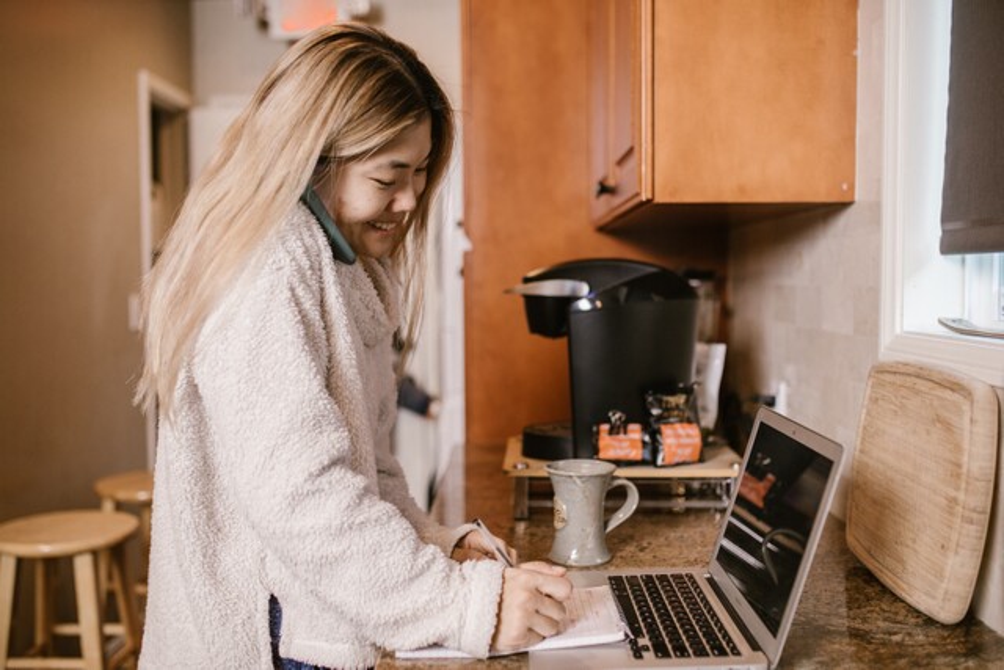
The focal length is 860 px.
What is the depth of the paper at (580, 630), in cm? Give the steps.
Edge pixels: (395, 653), (625, 628)
Real span ≈ 23.2 cm
Apparent span = √((625 - 395)² + (653 - 628)²) = 231 px
Distance from the camera = focal length · real span / apparent span = 860 · 23.2 / 231 = 86.4 cm
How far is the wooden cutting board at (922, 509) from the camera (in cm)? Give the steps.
Edge pixels: (945, 370), (904, 601)
Real span ≈ 25.8 cm
Apparent span = √((945 - 904)² + (601 - 370)²) = 235 px
Distance from the camera = focal length · real span / apparent span = 860 · 25.8 / 235 = 94.4 cm
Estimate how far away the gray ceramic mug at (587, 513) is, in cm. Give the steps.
Edge pixels: (592, 459), (592, 567)
Real span ≈ 13.9 cm
Apparent span = 567 - 459 = 108 px
Distance from the camera = focal length · real span / apparent span = 860 · 13.9 / 108 = 110.7 cm
